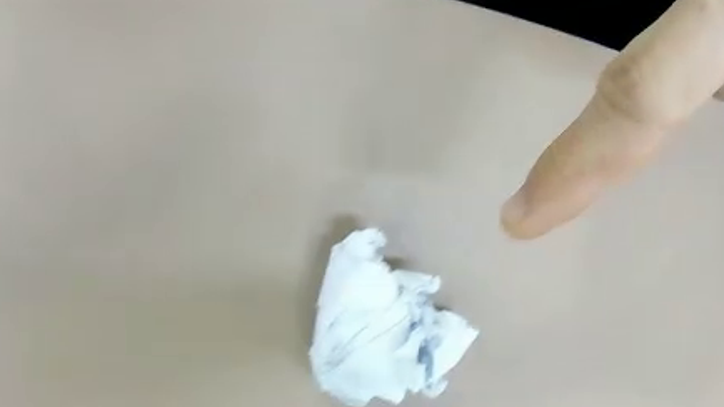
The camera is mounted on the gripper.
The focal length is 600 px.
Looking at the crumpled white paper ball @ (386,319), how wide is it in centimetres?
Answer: 4.9 cm.
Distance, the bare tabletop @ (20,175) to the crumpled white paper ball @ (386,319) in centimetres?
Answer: 12.8 cm.
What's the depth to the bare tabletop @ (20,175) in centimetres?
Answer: 18.4 cm.
